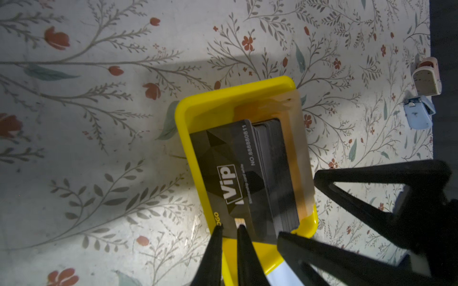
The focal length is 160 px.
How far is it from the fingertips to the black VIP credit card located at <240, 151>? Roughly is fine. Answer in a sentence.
The Euclidean distance from the gripper fingertips to the black VIP credit card located at <240, 151> is 5 centimetres.

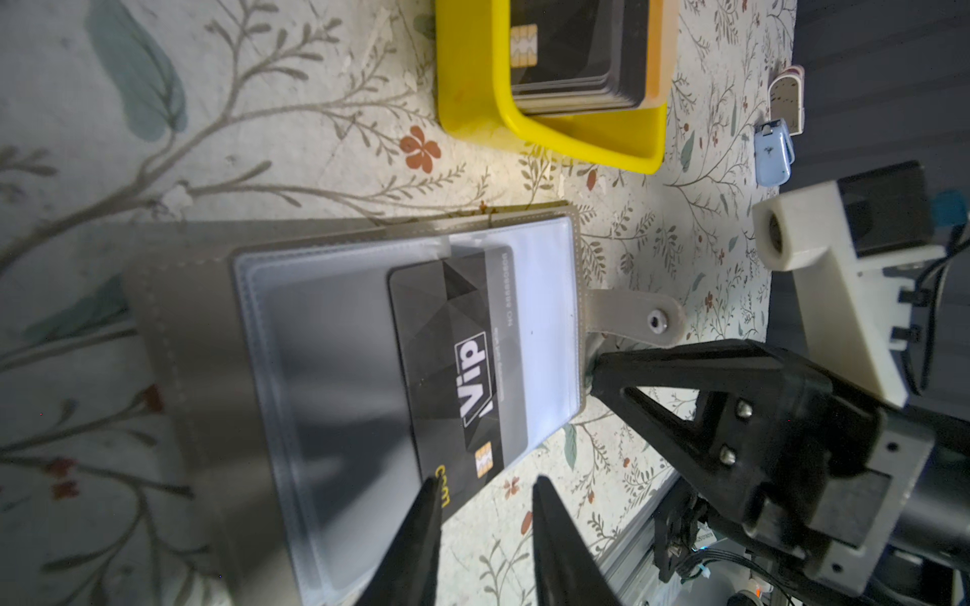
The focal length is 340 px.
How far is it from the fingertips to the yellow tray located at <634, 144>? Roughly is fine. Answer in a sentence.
The Euclidean distance from the gripper fingertips to the yellow tray located at <634, 144> is 14 centimetres.

